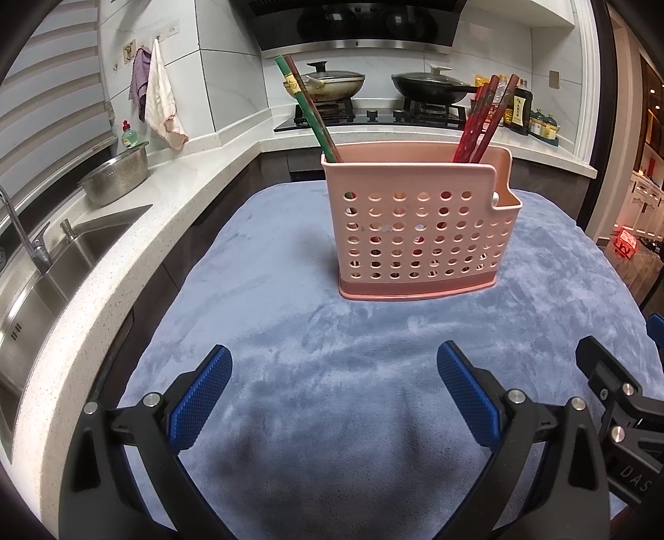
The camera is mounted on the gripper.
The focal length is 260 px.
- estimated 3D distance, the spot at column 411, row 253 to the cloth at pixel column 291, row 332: 0.134 metres
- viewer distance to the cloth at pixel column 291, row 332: 0.237 metres
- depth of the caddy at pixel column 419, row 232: 0.203 metres
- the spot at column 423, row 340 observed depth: 0.212 metres
